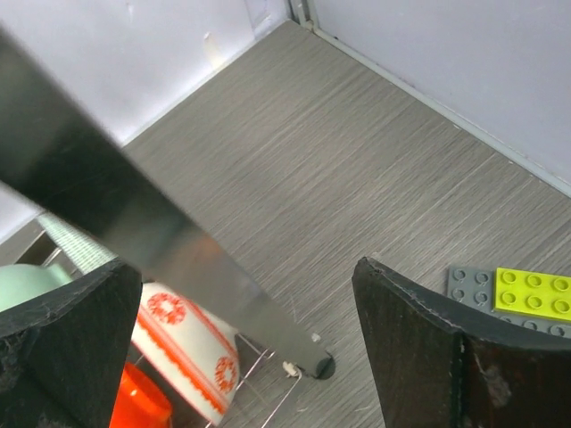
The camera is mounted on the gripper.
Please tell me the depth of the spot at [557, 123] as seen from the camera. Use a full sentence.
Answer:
From the viewpoint of this photo, the spot at [557, 123] is 32 centimeters away.
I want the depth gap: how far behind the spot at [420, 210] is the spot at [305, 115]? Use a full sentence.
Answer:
The spot at [305, 115] is more remote from the camera than the spot at [420, 210] by 8 centimeters.
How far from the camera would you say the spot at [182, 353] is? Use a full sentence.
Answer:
In camera coordinates, the spot at [182, 353] has a depth of 22 centimeters.
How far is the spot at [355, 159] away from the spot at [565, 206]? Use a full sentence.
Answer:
The spot at [565, 206] lies at a distance from the spot at [355, 159] of about 18 centimeters.
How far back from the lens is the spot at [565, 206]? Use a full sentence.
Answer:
Judging by eye, the spot at [565, 206] is 34 centimeters from the camera.
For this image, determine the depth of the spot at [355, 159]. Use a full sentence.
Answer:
The distance from the camera to the spot at [355, 159] is 40 centimeters.
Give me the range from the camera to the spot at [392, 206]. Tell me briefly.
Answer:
The spot at [392, 206] is at a depth of 37 centimeters.
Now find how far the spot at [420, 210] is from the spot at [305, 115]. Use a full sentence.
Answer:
Measured point to point, the spot at [305, 115] and the spot at [420, 210] are 17 centimeters apart.
